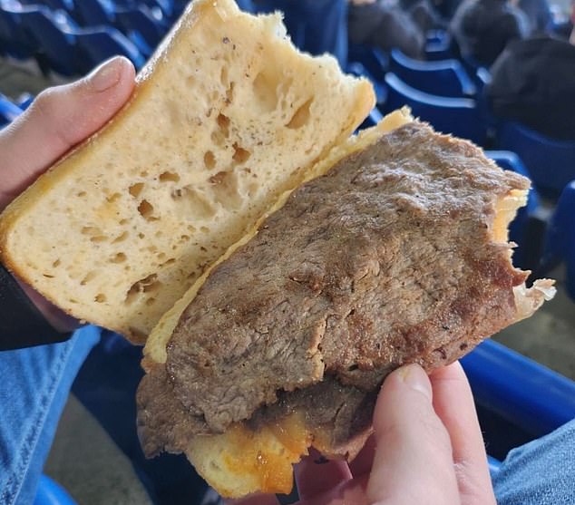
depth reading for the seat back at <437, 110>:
3.07 meters
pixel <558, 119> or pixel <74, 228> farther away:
Pixel <558, 119>
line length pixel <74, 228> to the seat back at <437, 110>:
1.98 meters
